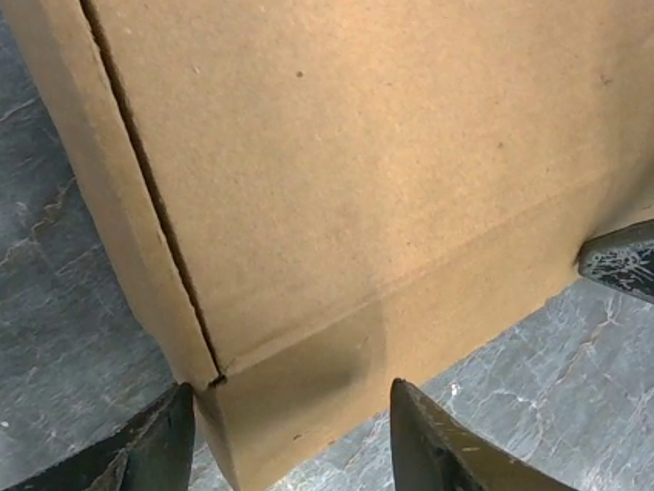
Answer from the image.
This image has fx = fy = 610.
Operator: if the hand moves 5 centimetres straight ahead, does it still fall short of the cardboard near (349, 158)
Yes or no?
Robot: No.
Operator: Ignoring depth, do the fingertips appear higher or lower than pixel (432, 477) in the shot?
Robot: Higher.
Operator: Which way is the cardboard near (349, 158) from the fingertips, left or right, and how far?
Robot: Right by 13 millimetres.
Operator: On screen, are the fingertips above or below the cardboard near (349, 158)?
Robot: Below.
